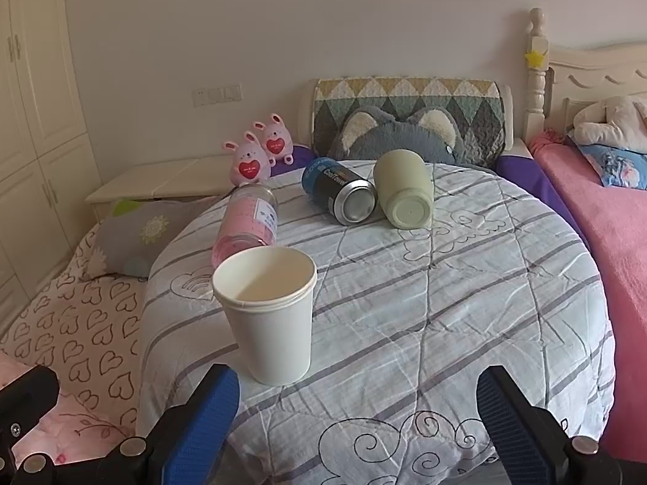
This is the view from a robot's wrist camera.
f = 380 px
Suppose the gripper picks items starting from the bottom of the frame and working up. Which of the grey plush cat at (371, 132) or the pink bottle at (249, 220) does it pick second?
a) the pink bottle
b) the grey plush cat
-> b
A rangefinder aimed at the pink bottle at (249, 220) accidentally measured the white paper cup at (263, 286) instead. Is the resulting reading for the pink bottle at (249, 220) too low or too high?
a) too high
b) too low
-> b
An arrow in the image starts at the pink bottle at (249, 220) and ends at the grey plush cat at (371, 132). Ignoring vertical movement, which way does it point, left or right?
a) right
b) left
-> a
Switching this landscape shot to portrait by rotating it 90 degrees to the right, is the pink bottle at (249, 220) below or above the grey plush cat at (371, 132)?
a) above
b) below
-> a
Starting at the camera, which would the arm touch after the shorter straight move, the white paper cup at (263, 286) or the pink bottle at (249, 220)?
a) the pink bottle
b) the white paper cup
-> b
